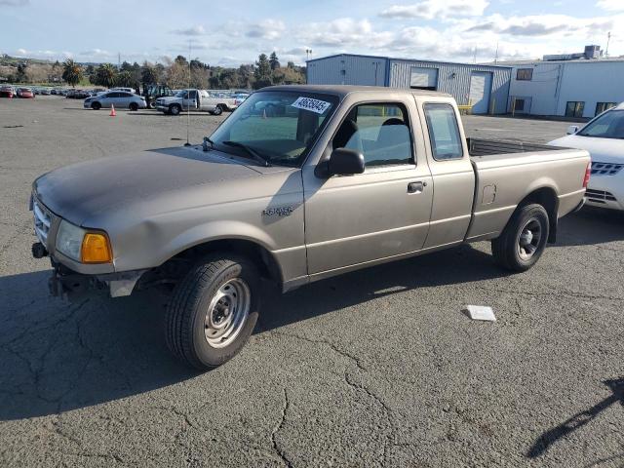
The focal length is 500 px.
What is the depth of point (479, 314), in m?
4.543
